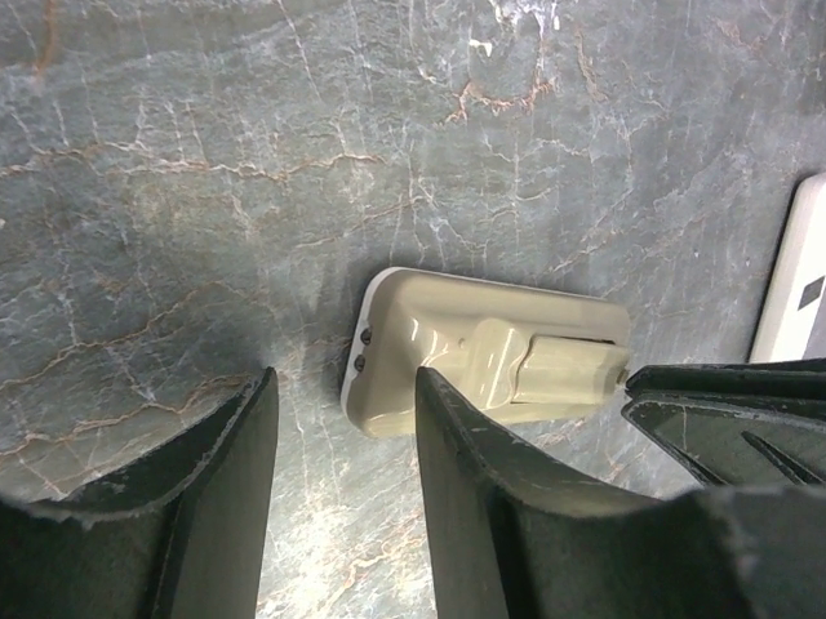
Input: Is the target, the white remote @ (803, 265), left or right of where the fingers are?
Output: right
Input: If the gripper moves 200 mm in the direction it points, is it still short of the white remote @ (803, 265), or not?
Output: no
